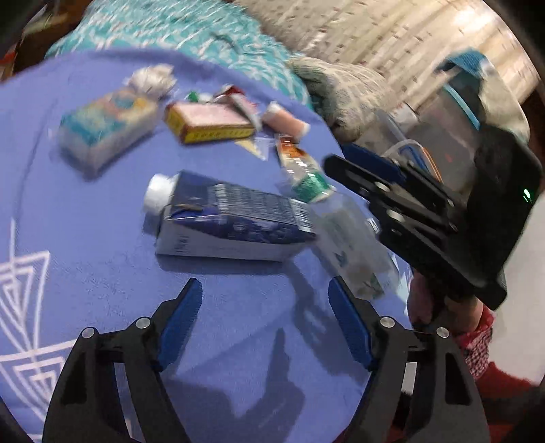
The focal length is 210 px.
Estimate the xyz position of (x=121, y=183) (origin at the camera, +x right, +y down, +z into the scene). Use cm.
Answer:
(-12.5, -3.8, 14.3)

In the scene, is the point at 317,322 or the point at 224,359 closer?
the point at 224,359

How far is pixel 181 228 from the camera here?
0.12m

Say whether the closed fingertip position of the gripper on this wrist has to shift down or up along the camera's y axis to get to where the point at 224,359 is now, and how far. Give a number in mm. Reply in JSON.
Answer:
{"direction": "down", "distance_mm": 60}

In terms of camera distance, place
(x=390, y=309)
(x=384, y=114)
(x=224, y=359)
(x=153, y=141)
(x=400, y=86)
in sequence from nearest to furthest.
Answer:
(x=224, y=359), (x=153, y=141), (x=390, y=309), (x=384, y=114), (x=400, y=86)

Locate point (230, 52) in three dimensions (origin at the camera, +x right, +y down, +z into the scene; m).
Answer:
(-0.149, -0.714, 0.612)

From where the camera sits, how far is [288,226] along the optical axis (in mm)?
153

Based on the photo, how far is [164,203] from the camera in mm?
123

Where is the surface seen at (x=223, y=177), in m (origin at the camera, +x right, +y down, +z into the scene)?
(-0.048, -0.056, 0.220)

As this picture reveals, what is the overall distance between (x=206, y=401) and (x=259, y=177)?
9.56 inches

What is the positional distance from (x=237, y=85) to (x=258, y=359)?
1.601ft

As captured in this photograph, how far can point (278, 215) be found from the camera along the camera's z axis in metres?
0.15

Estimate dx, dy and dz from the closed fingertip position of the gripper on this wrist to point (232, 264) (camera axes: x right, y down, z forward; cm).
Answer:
(-2.9, -0.5, 4.2)

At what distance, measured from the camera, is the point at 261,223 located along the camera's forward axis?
141mm

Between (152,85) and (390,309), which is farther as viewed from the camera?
(390,309)

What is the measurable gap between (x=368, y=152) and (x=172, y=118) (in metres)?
0.21

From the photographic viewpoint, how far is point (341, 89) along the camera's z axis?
586 millimetres

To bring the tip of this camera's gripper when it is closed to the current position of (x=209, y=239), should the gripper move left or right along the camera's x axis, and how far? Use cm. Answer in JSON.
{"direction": "left", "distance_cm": 3.7}

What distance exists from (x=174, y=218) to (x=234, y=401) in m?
0.14

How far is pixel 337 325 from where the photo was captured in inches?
8.16

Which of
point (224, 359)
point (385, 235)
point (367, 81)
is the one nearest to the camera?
point (385, 235)

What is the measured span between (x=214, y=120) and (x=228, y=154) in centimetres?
4.8

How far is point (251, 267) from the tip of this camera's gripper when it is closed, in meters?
0.05

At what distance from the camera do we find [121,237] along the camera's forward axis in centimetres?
12.6

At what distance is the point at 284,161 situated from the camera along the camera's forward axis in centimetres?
29.9

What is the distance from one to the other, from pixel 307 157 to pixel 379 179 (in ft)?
0.74

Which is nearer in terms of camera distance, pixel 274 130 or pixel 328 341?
pixel 328 341
